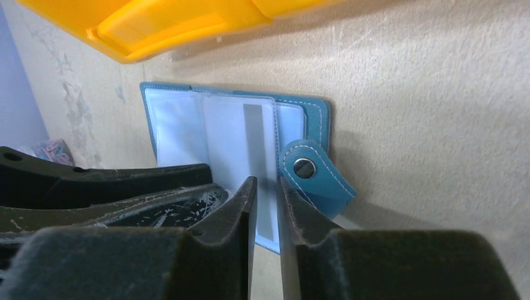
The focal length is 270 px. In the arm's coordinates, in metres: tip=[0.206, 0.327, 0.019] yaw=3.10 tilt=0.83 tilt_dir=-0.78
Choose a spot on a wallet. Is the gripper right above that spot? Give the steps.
Wallet: pixel (254, 134)
Going straight down, the gripper lands at: (272, 179)
Gap right in the image ≈ -0.012 m
Gap up in the image ≈ 0.024 m
Image right, in the arm's axes = (cos(yaw), sin(yaw)) = (cos(3.10), sin(3.10)) = (-0.999, 0.042)
Image up, in the arm's axes = (-sin(yaw), cos(yaw)) = (-0.042, -0.999)
Move = gap right × image right + gap up × image up = -0.012 × (-0.999, 0.042) + 0.024 × (-0.042, -0.999) = (0.011, -0.024) m
Goal = tip + move = (0.206, 0.327) + (0.011, -0.024) = (0.217, 0.303) m
Length of the move = √(0.011² + (-0.024)²) = 0.026 m
Lined up (within 0.02 m)? 0.026 ≥ 0.02, so no
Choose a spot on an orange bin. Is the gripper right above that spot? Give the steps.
Orange bin: pixel (133, 29)
Going straight down, the gripper lands at: (272, 179)
Gap right in the image ≈ -0.060 m
Gap up in the image ≈ 0.077 m
Image right, in the arm's axes = (cos(yaw), sin(yaw)) = (cos(3.10), sin(3.10)) = (-0.999, 0.042)
Image up, in the arm's axes = (-sin(yaw), cos(yaw)) = (-0.042, -0.999)
Move = gap right × image right + gap up × image up = -0.060 × (-0.999, 0.042) + 0.077 × (-0.042, -0.999) = (0.057, -0.079) m
Goal = tip + move = (0.206, 0.327) + (0.057, -0.079) = (0.263, 0.248) m
Length of the move = √(0.057² + (-0.079)²) = 0.097 m
Lined up (within 0.02 m)? 0.097 ≥ 0.02, so no
